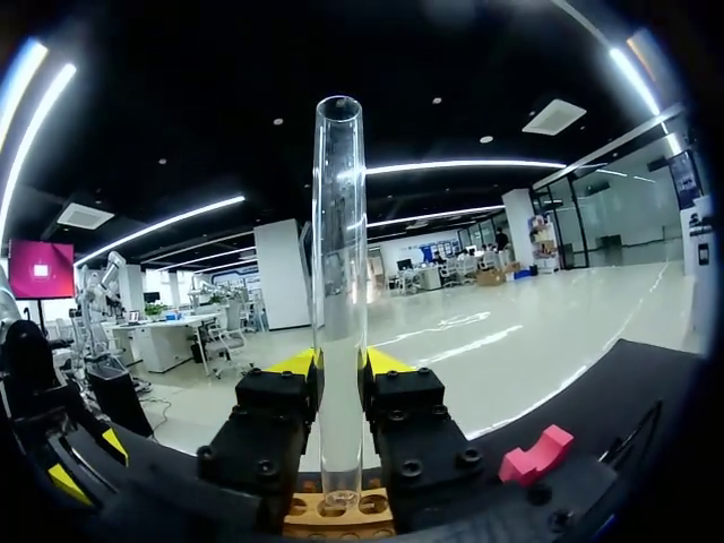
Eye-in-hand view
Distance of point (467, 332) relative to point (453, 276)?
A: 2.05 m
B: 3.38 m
B
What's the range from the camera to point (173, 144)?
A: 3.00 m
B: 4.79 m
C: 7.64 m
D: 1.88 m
D
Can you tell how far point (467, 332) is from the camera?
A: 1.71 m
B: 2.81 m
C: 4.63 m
B
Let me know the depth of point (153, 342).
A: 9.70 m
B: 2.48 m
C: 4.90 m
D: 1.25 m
B
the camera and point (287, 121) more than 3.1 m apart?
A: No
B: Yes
A
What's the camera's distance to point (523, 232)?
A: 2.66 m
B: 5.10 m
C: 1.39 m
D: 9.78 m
B
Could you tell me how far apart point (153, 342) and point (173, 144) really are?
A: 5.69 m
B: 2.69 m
B
